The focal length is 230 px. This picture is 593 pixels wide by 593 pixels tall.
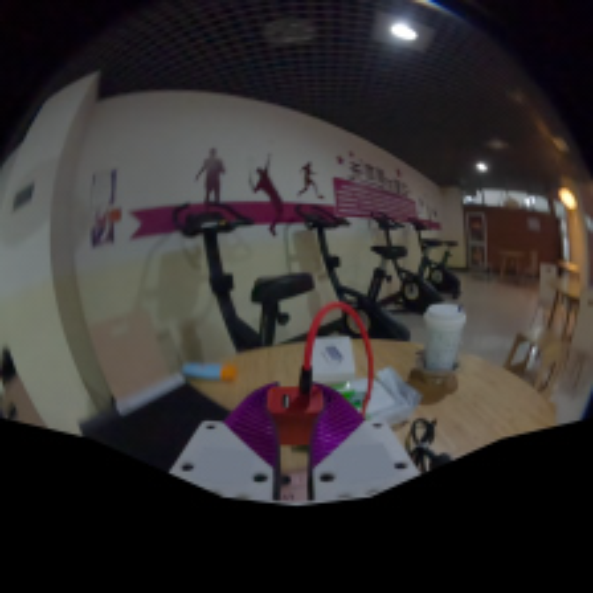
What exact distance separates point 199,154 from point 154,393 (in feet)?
6.198

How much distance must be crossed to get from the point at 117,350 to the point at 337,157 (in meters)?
3.021

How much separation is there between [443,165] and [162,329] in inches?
230.77

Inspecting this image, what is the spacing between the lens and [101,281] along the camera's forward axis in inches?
48.43

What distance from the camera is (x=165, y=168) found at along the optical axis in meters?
1.410

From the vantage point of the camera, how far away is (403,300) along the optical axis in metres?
2.995

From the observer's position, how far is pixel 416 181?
13.923 feet

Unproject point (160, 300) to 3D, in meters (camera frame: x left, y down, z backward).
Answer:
(1.046, 0.037, -1.555)

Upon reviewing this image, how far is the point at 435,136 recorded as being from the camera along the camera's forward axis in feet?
8.249

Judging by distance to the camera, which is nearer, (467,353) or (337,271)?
(467,353)

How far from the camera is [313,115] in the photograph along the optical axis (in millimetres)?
2203

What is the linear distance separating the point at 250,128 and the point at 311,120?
92.2cm

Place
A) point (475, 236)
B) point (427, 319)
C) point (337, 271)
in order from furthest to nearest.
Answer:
point (475, 236), point (337, 271), point (427, 319)

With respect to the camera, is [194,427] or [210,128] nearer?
[194,427]

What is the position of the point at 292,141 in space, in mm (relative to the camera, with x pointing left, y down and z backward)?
(45, -1683, -2123)

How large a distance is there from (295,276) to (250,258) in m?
1.126

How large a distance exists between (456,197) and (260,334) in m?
7.348

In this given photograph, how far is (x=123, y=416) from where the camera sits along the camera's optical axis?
1.020 feet

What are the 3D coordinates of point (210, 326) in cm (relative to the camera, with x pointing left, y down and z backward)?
(72.7, 26.4, -185.1)

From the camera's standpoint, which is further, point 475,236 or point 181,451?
point 475,236

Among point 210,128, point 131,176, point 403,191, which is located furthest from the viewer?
point 403,191

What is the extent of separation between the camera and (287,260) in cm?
225.6

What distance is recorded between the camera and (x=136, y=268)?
4.613 feet
